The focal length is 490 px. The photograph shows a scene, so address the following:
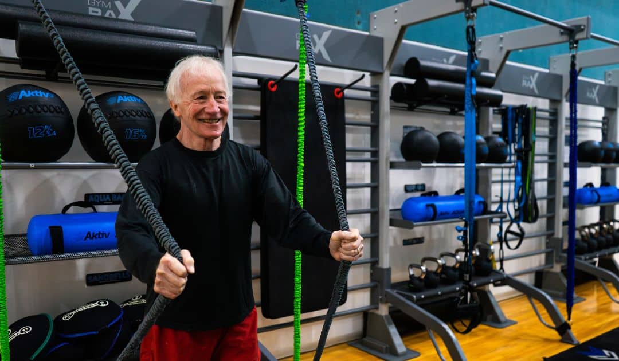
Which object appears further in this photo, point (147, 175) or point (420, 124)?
point (420, 124)

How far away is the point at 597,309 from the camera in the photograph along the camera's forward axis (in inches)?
176

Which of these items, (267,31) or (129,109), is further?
(267,31)

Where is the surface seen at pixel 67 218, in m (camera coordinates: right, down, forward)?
(-1.11, 0.17, 2.24)

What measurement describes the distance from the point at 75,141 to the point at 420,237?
2.70 meters

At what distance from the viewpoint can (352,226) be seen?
3.65 meters

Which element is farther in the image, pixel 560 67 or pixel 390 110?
pixel 560 67

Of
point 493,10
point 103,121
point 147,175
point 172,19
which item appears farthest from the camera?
point 493,10

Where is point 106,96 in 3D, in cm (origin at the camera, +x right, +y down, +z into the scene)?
(-94, -39, 227)

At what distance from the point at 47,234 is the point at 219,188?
1074 mm

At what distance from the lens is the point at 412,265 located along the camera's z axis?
11.8ft

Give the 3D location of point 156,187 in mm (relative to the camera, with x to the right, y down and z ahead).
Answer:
(-452, 21, 1452)

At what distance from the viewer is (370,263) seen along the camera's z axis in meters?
3.65

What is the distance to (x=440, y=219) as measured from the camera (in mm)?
3584

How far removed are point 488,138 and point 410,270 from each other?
1.30m

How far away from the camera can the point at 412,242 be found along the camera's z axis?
4.00 m

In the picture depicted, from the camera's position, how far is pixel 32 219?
7.25ft

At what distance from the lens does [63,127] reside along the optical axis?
2143mm

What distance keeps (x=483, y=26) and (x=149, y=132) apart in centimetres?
355

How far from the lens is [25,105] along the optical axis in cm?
203

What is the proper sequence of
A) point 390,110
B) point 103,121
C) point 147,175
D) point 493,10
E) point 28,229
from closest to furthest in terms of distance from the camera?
point 103,121 → point 147,175 → point 28,229 → point 390,110 → point 493,10

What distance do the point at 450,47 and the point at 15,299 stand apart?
3.79m

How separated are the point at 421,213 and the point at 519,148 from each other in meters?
1.29
